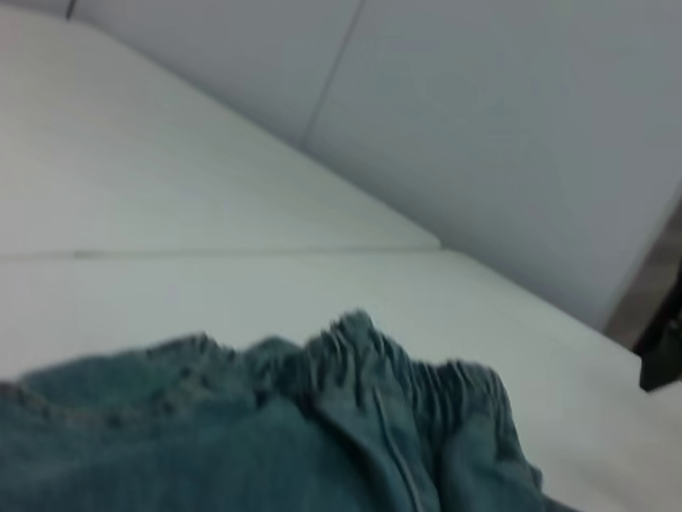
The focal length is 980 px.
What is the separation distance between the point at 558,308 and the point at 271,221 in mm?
293

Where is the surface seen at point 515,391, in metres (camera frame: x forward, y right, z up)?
(0.672, 0.117, -0.091)

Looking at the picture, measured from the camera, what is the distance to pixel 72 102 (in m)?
0.841

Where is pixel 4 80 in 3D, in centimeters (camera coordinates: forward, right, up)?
(81.5, -28.1, 14.7)

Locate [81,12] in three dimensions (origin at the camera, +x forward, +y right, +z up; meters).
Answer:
(1.234, -0.325, 0.306)

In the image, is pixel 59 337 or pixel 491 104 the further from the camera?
pixel 491 104

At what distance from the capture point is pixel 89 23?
1225mm

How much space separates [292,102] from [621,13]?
35.5cm

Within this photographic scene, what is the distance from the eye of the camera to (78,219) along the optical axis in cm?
61.4

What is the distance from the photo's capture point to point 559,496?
1.808 feet

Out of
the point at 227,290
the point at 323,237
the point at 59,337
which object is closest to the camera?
the point at 59,337

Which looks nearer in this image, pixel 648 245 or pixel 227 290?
pixel 227 290

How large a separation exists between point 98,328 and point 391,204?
0.587m

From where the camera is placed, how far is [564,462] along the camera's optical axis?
1.965 ft

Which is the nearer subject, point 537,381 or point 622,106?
point 537,381

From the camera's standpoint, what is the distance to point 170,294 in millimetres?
573

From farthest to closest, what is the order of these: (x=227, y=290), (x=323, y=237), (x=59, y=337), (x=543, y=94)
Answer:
(x=543, y=94), (x=323, y=237), (x=227, y=290), (x=59, y=337)

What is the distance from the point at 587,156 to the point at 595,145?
0.041 feet

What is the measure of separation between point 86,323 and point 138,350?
5.3 cm

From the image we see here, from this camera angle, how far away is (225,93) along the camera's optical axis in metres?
1.144

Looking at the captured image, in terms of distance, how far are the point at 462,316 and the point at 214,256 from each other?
215mm

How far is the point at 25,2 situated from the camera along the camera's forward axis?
1.151 m

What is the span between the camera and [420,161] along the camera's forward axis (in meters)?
1.035
